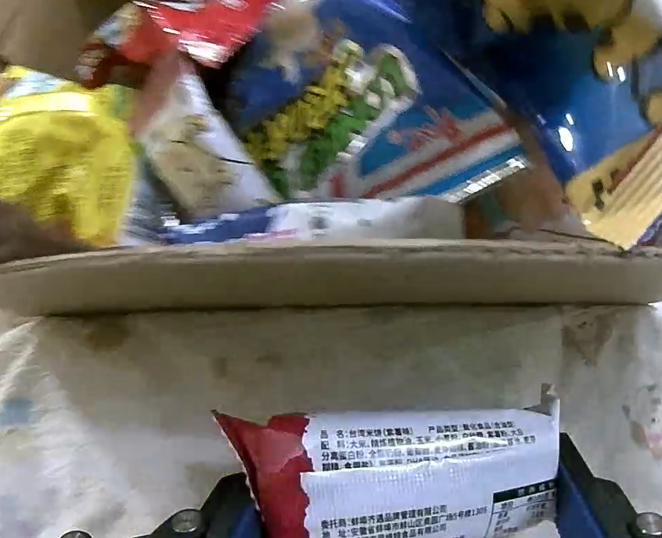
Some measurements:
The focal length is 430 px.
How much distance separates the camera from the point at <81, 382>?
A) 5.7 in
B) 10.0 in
A)
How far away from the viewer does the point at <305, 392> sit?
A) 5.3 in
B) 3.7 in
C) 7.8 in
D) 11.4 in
A)
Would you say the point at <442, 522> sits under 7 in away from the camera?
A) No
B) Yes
B)
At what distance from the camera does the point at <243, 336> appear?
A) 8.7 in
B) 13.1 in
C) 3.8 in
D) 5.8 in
D)
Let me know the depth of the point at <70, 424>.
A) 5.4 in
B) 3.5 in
A)
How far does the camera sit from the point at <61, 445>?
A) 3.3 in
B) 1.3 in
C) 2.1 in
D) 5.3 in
D)
